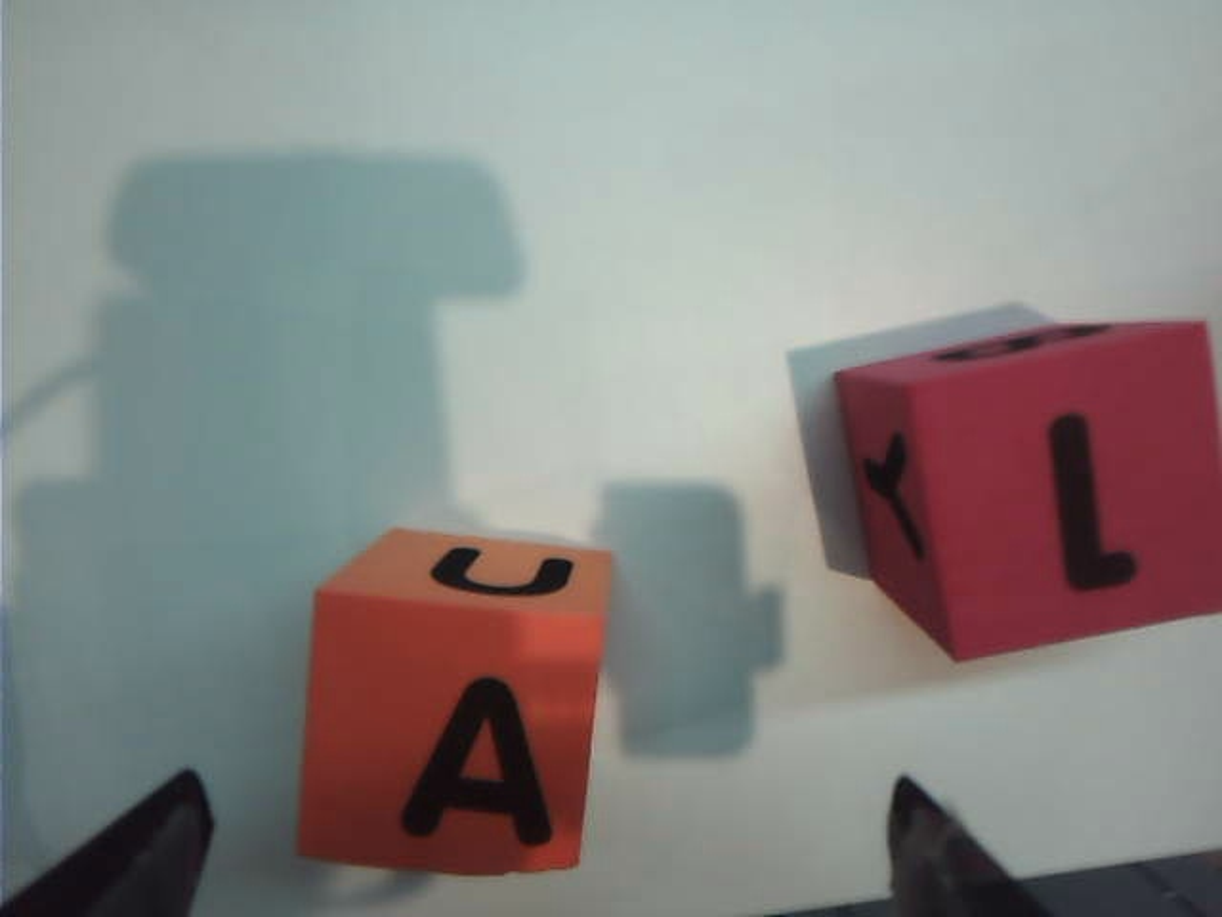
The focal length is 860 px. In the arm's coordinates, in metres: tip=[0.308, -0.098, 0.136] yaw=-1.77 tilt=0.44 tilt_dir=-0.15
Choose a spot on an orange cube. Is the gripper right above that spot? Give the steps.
Orange cube: at (455, 658)
Going straight down, the gripper lands at: (582, 655)
Offset right in the picture ≈ -0.022 m
Offset up in the picture ≈ -0.001 m
Picture right, in the arm's axes = (cos(yaw), sin(yaw)) = (cos(-1.77), sin(-1.77)) = (-0.198, -0.980)
Picture up, in the arm's axes = (-sin(yaw), cos(yaw)) = (0.980, -0.198)
Move = offset right · picture right + offset up · picture up = -0.022 · (-0.198, -0.980) + (-0.001) · (0.980, -0.198) = (0.003, 0.022) m
Goal = tip + move = (0.308, -0.098) + (0.003, 0.022) = (0.311, -0.076) m
Length of the move = √(0.003² + 0.022²) = 0.022 m
Lined up (within 0.02 m)? 0.022 ≥ 0.02, so no
